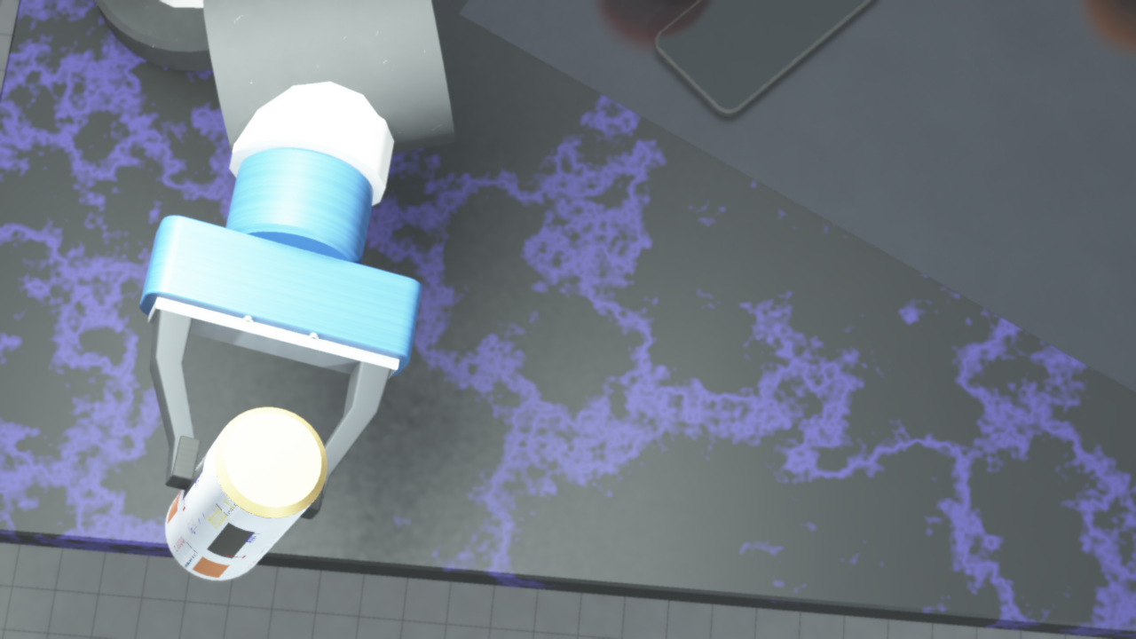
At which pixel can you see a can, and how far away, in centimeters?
(246, 493), 96.4 centimeters

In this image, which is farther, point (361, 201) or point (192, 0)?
point (192, 0)

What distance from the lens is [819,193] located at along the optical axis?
1.344 metres

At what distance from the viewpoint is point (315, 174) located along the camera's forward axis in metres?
1.067

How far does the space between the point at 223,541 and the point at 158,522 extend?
10.65 inches

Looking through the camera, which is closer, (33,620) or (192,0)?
(192,0)

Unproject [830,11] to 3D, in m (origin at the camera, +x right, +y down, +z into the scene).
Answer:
(0.171, -0.202, 1.380)

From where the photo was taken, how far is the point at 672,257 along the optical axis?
133.0 centimetres

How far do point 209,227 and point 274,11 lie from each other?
119 mm

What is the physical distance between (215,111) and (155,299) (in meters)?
0.346

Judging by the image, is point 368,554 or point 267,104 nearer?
point 267,104

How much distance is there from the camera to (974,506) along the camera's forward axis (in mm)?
1273

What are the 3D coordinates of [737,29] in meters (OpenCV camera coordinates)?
(0.110, -0.189, 1.376)

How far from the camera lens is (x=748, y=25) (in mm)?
1377

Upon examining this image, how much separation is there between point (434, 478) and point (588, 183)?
0.712 feet

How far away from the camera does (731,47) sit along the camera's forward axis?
1.372 metres

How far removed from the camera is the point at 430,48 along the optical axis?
1084mm

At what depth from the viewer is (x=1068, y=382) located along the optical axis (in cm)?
130.0
